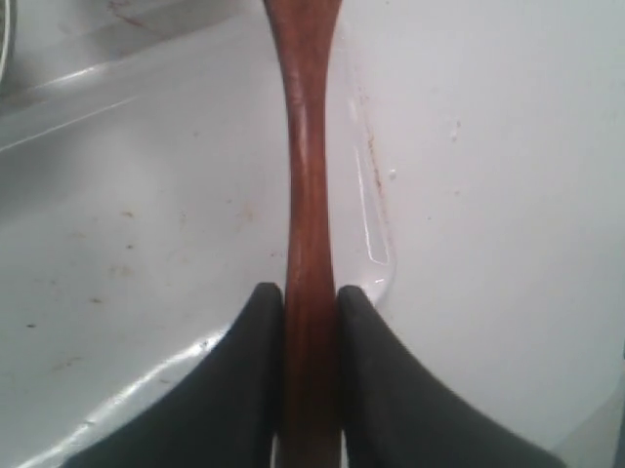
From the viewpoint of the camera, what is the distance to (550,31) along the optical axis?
0.356 meters

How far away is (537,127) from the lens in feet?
1.245

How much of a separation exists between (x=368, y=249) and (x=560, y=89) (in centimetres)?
20.7

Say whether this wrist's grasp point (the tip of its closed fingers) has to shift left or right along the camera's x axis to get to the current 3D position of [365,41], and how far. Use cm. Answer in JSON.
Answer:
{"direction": "right", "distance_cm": 3.1}

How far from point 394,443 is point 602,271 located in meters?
0.529

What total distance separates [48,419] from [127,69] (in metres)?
0.172

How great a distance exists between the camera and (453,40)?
0.308 meters

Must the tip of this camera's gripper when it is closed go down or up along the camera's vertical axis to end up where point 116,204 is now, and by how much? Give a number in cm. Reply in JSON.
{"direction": "up", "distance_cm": 3.5}

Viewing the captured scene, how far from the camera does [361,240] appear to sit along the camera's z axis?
31.5cm

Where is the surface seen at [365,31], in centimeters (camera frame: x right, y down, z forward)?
(3.0, -10.1, 27.1)

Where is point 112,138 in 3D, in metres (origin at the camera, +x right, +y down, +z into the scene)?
(-0.089, -0.032, 0.216)

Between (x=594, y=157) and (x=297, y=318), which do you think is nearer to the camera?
(x=297, y=318)

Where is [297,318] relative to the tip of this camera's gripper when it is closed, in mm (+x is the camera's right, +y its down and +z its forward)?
(-2, -10, -22)

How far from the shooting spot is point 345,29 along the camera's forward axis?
0.264 metres

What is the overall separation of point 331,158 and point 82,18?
14.3cm

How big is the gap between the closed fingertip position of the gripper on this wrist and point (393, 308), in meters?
0.243

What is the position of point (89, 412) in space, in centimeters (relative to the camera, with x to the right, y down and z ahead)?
(-11.3, 10.3, 24.7)

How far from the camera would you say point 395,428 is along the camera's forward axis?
0.213ft

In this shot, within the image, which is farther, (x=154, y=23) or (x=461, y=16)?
(x=461, y=16)

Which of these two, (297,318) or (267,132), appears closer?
(297,318)

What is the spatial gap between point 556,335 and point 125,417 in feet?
1.372

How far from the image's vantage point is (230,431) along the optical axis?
0.207 ft

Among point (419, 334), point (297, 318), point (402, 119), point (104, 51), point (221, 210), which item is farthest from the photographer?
point (419, 334)

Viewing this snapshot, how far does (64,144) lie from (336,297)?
156mm

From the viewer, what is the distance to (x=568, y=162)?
416 millimetres

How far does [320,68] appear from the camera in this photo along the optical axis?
107 mm

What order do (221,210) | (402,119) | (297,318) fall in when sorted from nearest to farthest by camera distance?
1. (297,318)
2. (221,210)
3. (402,119)
